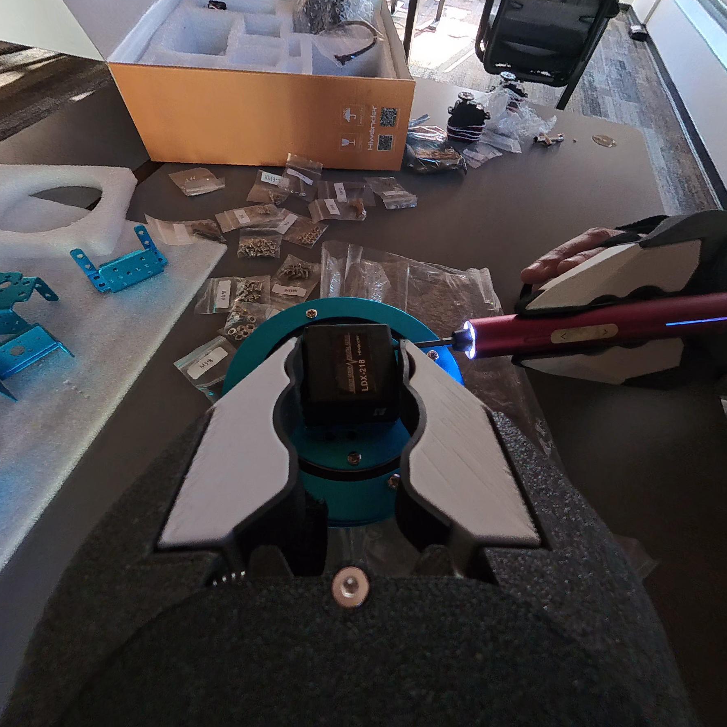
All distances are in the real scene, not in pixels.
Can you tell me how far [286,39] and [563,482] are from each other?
1.862 feet

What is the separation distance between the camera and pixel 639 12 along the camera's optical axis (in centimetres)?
394.0

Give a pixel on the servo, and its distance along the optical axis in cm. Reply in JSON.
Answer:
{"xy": [351, 376], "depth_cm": 13.7}

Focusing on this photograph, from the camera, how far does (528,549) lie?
0.06 meters

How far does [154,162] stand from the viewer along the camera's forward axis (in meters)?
0.37

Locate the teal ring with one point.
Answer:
(332,504)

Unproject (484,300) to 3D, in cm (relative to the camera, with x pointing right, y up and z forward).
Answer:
(11.0, 5.7, 30.7)

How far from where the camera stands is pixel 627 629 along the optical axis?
0.165 ft

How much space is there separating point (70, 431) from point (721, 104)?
3.64 metres

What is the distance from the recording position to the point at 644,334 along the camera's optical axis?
16.6cm

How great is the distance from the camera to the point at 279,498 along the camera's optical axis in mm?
68

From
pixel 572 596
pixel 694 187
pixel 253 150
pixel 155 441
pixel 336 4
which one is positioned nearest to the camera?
pixel 572 596

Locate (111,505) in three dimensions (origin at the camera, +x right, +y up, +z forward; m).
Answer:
(-0.150, -0.084, 0.188)

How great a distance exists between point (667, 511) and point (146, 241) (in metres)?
0.45

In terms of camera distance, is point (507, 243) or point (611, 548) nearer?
point (611, 548)

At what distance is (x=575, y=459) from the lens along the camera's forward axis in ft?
0.77

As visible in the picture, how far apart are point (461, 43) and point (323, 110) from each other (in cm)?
379.2

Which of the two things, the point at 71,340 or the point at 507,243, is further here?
the point at 507,243

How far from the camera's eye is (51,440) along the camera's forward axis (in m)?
0.20
